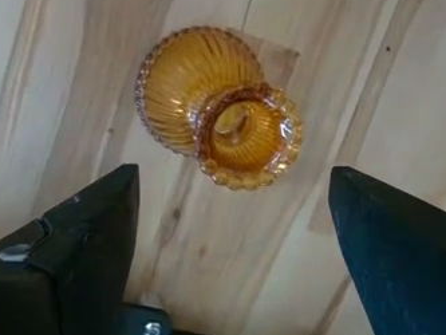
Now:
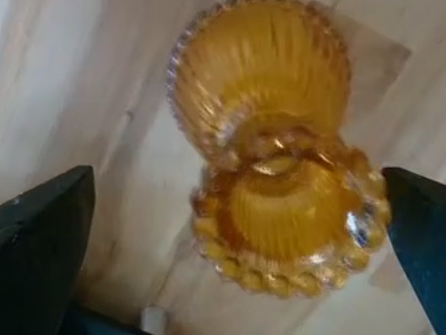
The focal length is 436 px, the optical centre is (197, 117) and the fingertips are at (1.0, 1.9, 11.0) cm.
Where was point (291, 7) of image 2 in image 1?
[215, 33]
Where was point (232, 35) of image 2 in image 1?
[182, 56]
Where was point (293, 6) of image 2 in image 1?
[217, 32]
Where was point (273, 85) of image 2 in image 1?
[216, 82]
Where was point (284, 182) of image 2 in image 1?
[238, 136]
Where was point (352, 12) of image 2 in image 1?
[255, 32]
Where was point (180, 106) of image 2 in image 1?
[151, 114]
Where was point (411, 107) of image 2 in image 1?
[307, 89]
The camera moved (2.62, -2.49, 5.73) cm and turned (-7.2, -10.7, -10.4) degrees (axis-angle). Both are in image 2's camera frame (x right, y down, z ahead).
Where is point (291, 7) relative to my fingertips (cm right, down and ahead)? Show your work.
Same point in image 1: (215, 33)
Lens distortion: small
Corrected for the turn = (215, 33) rotated by (7.2, 10.7, 10.4) degrees = (321, -16)
Disparity in x = 321 - 291 = 30 px
Pixels from centre = 321 - 197 = 124 px
Depth = (focal length * move right - pixels from centre * move ahead) / disparity = (436 * 2.62 - 124 * 5.73) / 30 = (1142.32 - 710.52) / 30 = 431.8 / 30 = 14.4 cm
Right of the camera = (x - centre x) * depth / focal length = (291 - 197) * 14.4 / 436 = 3.1 cm
Down from the camera = (y - centre y) * depth / focal length = (7 - 117) * 14.4 / 436 = -3.6 cm
From the fingertips = (right, down, depth) - fingertips = (3.1, -3.6, 14.4) - (1.0, 1.9, 11.0) = (2.1, -5.5, 3.4) cm
Would the fingertips close on that exact spot? no
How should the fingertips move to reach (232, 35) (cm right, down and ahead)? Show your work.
Same point in image 1: (182, 56)
Lens distortion: small
Corrected for the turn = (182, 56) rotated by (7.2, 10.7, 10.4) degrees = (281, 4)
Disparity in x = 281 - 232 = 49 px
Pixels from centre = 281 - 197 = 84 px
Depth = (focal length * move right - pixels from centre * move ahead) / disparity = (436 * 2.62 - 84 * 5.73) / 49 = (1142.32 - 481.32) / 49 = 661 / 49 = 13.5 cm
Right of the camera = (x - centre x) * depth / focal length = (232 - 197) * 13.5 / 436 = 1.1 cm
Down from the camera = (y - centre y) * depth / focal length = (35 - 117) * 13.5 / 436 = -2.5 cm
From the fingertips = (right, down, depth) - fingertips = (1.1, -2.5, 13.5) - (1.0, 1.9, 11.0) = (0.1, -4.4, 2.5) cm
Would the fingertips close on that exact spot? no
